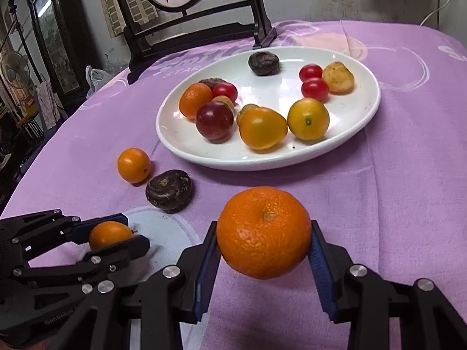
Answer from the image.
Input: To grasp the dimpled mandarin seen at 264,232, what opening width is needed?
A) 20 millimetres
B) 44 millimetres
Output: B
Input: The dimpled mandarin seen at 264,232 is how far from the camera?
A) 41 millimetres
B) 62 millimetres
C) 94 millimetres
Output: C
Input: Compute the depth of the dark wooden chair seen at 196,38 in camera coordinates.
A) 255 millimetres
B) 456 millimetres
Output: B
